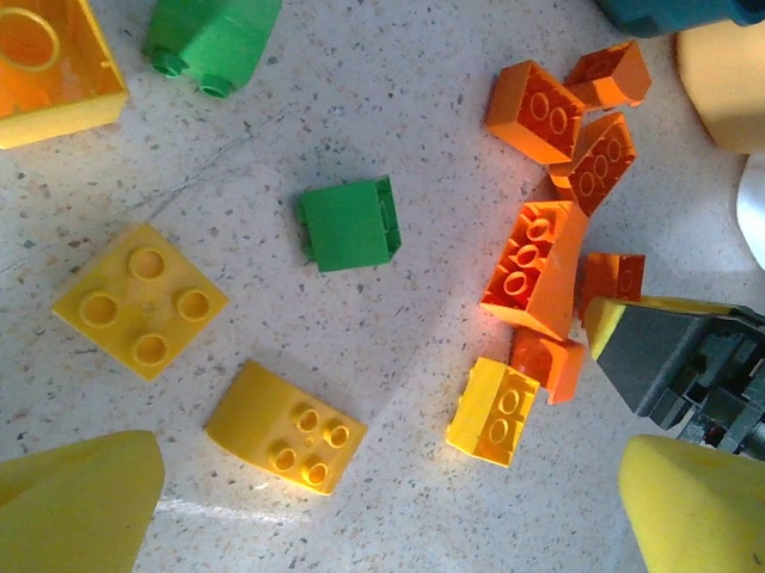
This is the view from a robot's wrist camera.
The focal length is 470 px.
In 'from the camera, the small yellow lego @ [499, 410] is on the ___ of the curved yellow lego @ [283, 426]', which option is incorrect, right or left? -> left
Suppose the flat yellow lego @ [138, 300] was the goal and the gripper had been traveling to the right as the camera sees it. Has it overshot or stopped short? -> overshot
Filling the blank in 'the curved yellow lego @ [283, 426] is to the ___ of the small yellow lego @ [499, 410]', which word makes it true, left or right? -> left
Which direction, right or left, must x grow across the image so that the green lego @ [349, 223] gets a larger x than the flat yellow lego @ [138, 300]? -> right
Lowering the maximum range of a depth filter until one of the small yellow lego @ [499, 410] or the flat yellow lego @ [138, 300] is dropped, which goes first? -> the small yellow lego
